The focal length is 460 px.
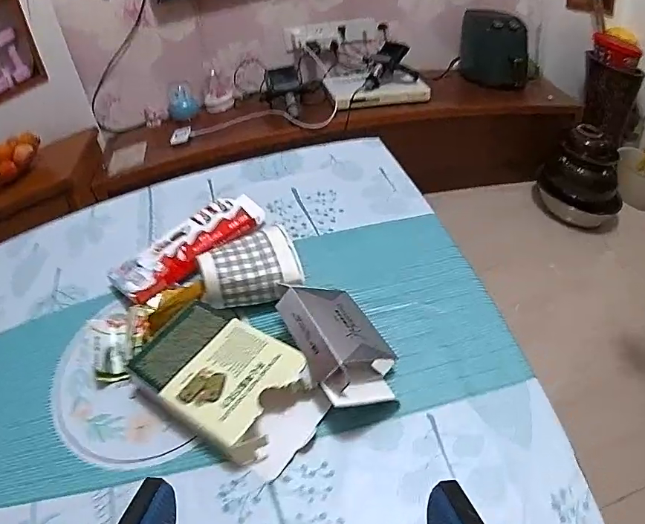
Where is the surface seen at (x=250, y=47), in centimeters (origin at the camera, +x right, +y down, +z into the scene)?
(-24.8, -80.8, 155.4)

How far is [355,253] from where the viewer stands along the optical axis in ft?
1.525

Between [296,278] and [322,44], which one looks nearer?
[296,278]

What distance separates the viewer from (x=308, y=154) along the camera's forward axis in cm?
63.2

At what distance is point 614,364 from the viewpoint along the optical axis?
109.1 cm

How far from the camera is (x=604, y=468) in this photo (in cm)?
86.9

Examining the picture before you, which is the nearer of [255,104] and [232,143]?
[232,143]

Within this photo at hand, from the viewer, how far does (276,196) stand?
0.560m

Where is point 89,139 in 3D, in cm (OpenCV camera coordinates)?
(-75.5, -45.1, 136.0)

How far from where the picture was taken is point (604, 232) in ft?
5.013

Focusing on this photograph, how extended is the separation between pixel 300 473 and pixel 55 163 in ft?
4.431

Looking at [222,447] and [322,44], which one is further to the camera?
[322,44]

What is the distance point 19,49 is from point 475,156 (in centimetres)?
166.1

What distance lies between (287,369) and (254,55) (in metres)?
1.530

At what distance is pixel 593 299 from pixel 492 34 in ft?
3.289

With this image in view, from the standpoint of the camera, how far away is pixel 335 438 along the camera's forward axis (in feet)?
1.036

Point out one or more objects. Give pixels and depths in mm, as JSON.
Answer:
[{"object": "crumpled small wrapper", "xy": [111, 349], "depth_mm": 383}, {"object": "grey checked paper cup", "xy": [253, 267], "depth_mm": 403}, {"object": "grey box", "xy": [336, 341], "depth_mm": 333}]

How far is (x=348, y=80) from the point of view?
5.080ft
